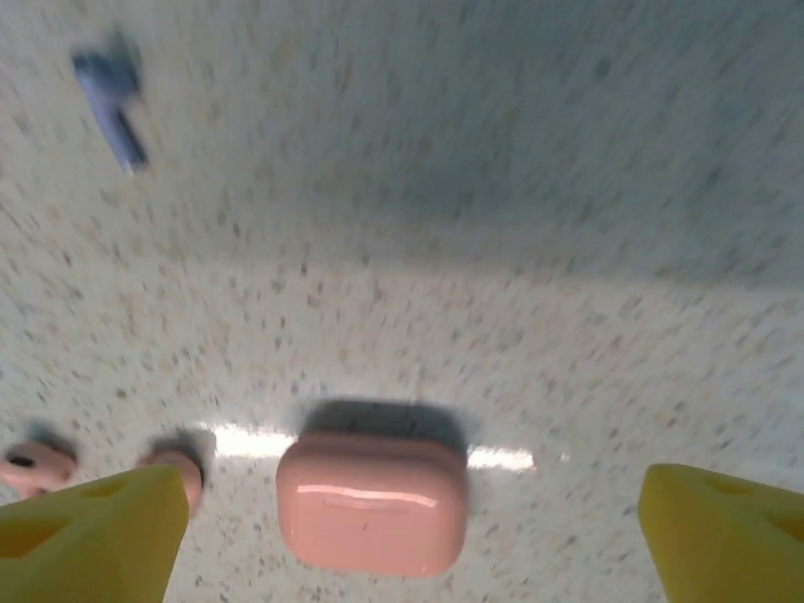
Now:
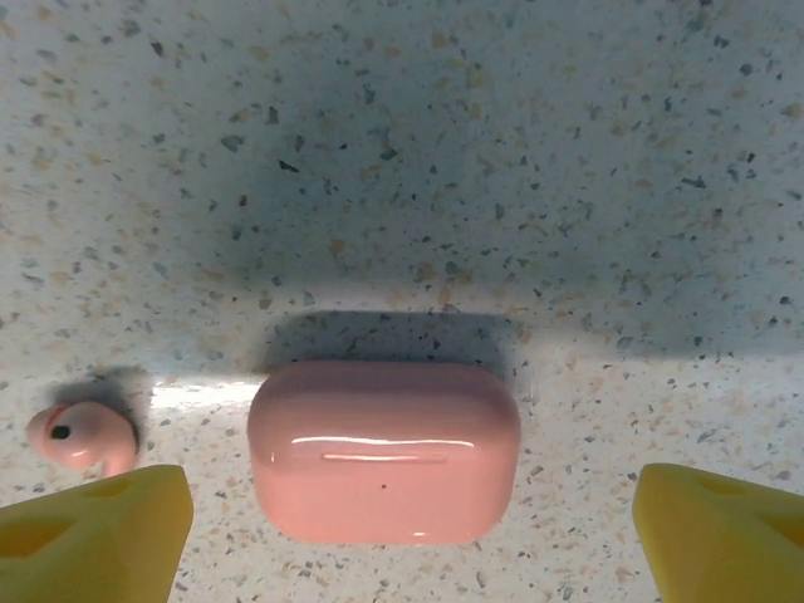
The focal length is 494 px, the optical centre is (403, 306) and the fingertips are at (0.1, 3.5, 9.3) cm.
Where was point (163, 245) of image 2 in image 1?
[230, 348]
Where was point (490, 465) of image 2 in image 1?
[442, 517]
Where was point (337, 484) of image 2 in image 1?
[333, 523]
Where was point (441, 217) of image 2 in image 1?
[415, 338]
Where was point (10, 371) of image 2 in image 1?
[126, 427]
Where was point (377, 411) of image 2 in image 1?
[362, 471]
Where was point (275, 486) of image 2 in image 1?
[292, 523]
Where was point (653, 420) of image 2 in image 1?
[585, 494]
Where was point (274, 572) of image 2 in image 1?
[293, 594]
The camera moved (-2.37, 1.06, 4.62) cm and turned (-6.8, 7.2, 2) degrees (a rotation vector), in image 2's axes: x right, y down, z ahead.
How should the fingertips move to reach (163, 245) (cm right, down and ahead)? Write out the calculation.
Same point in image 1: (230, 348)
Lens distortion: small
Corrected for the turn = (230, 348) rotated by (6.8, -7.2, -2) degrees = (158, 297)
Parallax in y = 297 − 245 = 52 px
Pixels from centre = 297 − 306 = -9 px
Depth = (focal length × move down − pixels from centre × move ahead) / parallax = (494 × 1.06 − (-9) × 4.62) / 52 = (523.64 − (-41.58)) / 52 = 565.22 / 52 = 10.9 cm
Right of the camera = (x − centre x) × depth / focal length = (163 − 403) × 10.9 / 494 = -5.3 cm
Down from the camera = (y − centre y) × depth / focal length = (245 − 306) × 10.9 / 494 = -1.3 cm
Offset = (right, down, depth) − fingertips = (-5.3, -1.3, 10.9) − (0.1, 3.5, 9.3) = (-5.4, -4.8, 1.6) cm
Between the fingers? no
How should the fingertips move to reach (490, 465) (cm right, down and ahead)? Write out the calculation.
Same point in image 1: (442, 517)
Lens distortion: small
Corrected for the turn = (442, 517) rotated by (6.8, -7.2, -2) degrees = (385, 450)
Parallax in x = 385 − 490 = -105 px
Pixels from centre = 385 − 403 = -18 px
Depth = (focal length × move right − pixels from centre × move ahead) / parallax = (494 × (-2.37) − (-18) × 4.62) / (-105) = (-1170.78 − (-83.16)) / (-105) = -1087.62 / (-105) = 10.4 cm
Right of the camera = (x − centre x) × depth / focal length = (490 − 403) × 10.4 / 494 = 1.8 cm
Down from the camera = (y − centre y) × depth / focal length = (465 − 306) × 10.4 / 494 = 3.3 cm
Offset = (right, down, depth) − fingertips = (1.8, 3.3, 10.4) − (0.1, 3.5, 9.3) = (1.7, -0.2, 1.1) cm
Between the fingers? maybe
